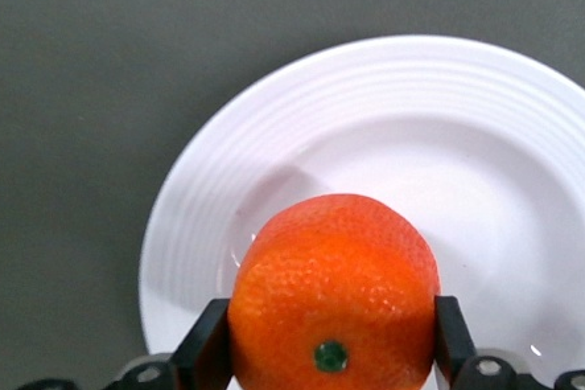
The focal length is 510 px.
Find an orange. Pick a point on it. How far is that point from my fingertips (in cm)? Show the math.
Where the fingertips would meet: pixel (334, 343), depth ≈ 16.4 cm
Orange: pixel (333, 310), depth ≈ 13.4 cm
Forward = object depth − fingertip depth = 13.4 − 16.4 = -3.0 cm
Right of the fingertips ≈ 0.2 cm
Down from the fingertips ≈ -2.0 cm
Straight-line distance = √(forward² + right² + down²) = √((-3.0)² + 0.2² + (-2.0)²) = 3.6 cm
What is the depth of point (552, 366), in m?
0.24
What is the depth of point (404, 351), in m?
0.14
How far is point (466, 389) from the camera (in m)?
0.11
